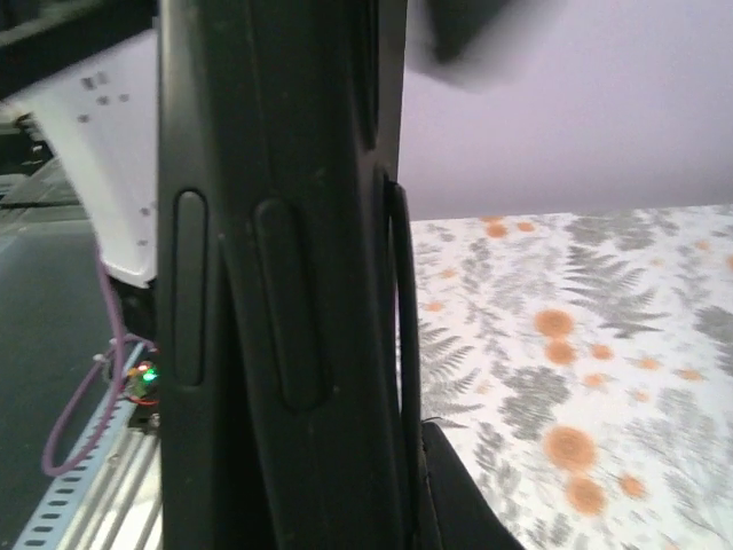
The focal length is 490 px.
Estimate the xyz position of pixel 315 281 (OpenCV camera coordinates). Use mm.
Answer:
(-6, 1, 55)

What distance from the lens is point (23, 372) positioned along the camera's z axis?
0.584 metres

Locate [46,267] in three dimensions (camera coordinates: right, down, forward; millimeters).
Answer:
(-478, -11, 746)

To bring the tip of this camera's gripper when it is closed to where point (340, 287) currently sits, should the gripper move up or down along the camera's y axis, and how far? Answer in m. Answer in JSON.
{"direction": "up", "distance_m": 0.033}

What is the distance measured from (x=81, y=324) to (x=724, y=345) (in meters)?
0.731

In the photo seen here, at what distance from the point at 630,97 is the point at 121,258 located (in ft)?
2.000

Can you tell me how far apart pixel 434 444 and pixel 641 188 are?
2.392 feet

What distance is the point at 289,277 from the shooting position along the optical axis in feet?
0.177

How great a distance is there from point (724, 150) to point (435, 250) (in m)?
0.408

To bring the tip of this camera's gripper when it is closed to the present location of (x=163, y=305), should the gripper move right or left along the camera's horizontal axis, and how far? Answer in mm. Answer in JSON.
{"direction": "left", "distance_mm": 30}

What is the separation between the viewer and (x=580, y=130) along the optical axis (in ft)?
2.112

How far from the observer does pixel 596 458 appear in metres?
0.402

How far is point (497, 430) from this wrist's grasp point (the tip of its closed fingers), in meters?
0.375

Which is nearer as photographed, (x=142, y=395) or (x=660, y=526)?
(x=660, y=526)

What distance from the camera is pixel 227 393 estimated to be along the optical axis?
2.41 inches

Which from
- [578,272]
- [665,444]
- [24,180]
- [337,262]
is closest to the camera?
[337,262]

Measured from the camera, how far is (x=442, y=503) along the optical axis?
0.064 m

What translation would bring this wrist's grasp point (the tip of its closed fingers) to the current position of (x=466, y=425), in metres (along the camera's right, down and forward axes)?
(0.086, 0.103, 0.350)

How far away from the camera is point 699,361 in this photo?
455 millimetres

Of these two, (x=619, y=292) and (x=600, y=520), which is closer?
(x=600, y=520)

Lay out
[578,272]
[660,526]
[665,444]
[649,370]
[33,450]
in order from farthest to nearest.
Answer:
[578,272] > [33,450] > [649,370] > [665,444] > [660,526]

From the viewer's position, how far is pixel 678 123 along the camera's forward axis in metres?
0.619

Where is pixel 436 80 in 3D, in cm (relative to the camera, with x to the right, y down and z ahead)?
(9.1, -24.8, 62.8)

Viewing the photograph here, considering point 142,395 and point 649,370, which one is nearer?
point 649,370

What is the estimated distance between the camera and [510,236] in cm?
64.1

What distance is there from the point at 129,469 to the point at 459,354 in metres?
0.337

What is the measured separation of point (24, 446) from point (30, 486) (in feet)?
0.179
